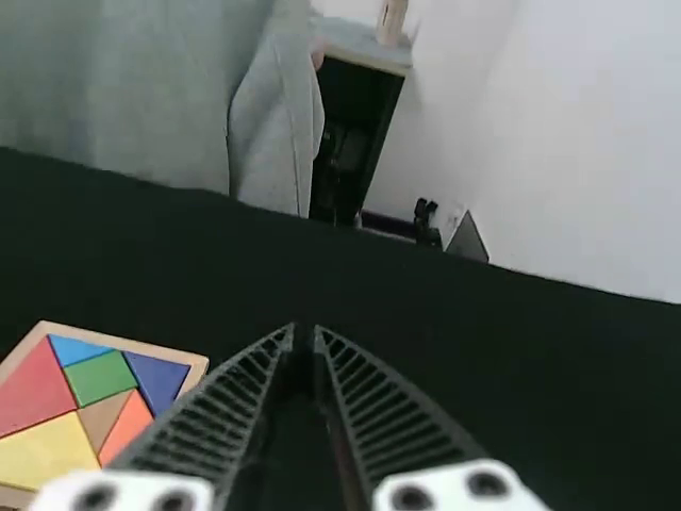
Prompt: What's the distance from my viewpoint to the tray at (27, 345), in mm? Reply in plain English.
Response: From the lens, the tray at (27, 345) is about 320 mm away.

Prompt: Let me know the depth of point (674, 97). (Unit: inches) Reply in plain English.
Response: Along the camera's viewing axis, point (674, 97) is 32.7 in out.

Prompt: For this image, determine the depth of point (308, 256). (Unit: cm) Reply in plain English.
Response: Point (308, 256) lies at roughly 46.0 cm from the camera.

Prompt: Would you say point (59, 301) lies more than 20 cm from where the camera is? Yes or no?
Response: yes

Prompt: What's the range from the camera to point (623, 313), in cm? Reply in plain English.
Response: The depth of point (623, 313) is 49.7 cm.

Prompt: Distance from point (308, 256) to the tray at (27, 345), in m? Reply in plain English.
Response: The 3D distance between the tray at (27, 345) and point (308, 256) comes to 0.233 m.

